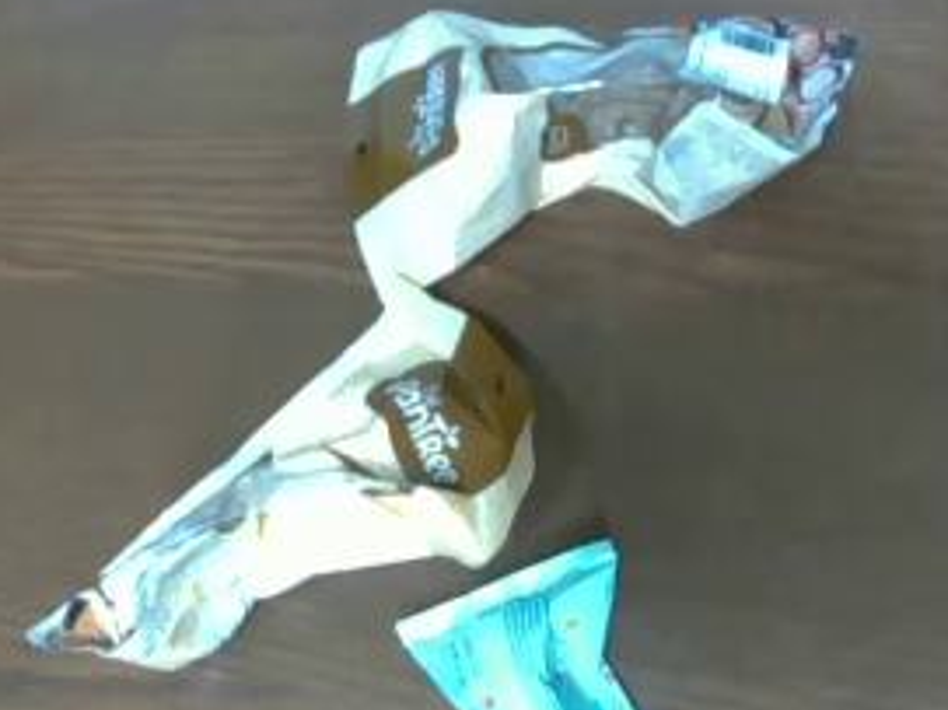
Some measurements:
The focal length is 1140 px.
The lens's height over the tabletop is 446 millimeters.
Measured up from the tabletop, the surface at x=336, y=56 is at 0 millimeters.
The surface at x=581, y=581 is 31 millimeters above the tabletop.
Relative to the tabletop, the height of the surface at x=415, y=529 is 40 millimeters.
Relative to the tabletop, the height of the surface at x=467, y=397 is 34 millimeters.
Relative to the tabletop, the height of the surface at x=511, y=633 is 45 millimeters.
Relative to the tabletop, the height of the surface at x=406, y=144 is 38 millimeters.
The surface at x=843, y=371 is 0 millimeters above the tabletop.
